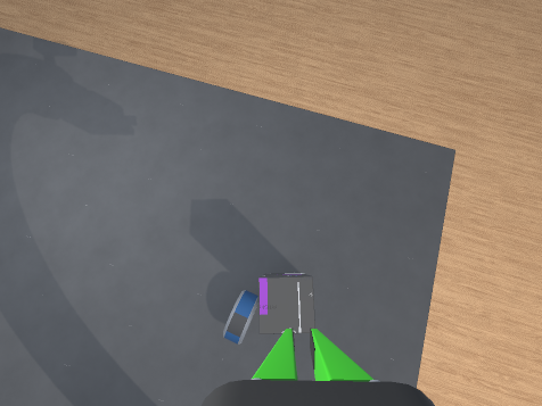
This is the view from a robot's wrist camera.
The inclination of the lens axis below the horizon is 77°.
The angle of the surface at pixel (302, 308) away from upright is 90°.
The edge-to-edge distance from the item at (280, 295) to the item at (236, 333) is 1.1 centimeters.
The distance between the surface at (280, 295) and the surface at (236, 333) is 17.6 centimeters.
